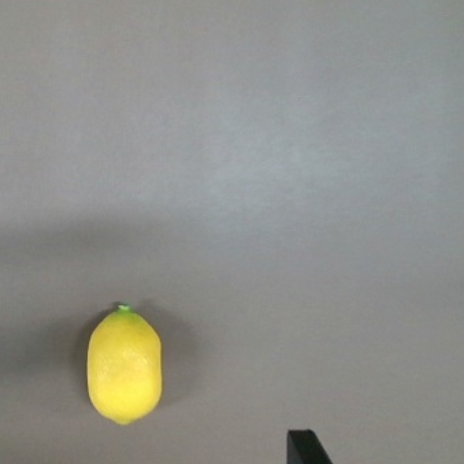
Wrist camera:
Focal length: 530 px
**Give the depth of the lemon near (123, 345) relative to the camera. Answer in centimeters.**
Looks like 39.8 cm.

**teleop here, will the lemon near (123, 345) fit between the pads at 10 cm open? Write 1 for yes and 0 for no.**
1

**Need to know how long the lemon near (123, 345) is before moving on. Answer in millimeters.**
92 mm or so.

